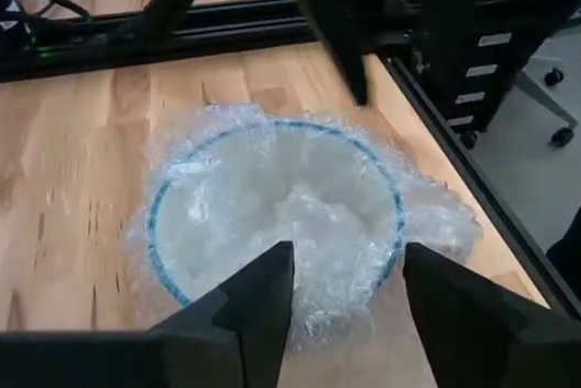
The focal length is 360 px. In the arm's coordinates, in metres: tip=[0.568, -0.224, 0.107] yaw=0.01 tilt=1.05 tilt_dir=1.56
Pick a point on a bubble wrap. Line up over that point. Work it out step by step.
Bubble wrap: pixel (264, 179)
Where the gripper would land: (333, 357)
Gap right in the image: about -0.033 m
Gap up in the image: about 0.041 m
Image right, in the arm's axes = (cos(yaw), sin(yaw)) = (cos(0.01), sin(0.01)) = (1.000, 0.010)
Image up, in the arm's axes = (-sin(yaw), cos(yaw)) = (-0.010, 1.000)
Move = gap right * image right + gap up * image up = -0.033 * (1.000, 0.010) + 0.041 * (-0.010, 1.000) = (-0.033, 0.041) m
Target = tip + move = (0.568, -0.224) + (-0.033, 0.041) = (0.535, -0.183) m
Length of the move = sqrt((-0.033)^2 + 0.041^2) = 0.053 m
Lined up already (within 0.02 m)? 0.053 >= 0.02, so no
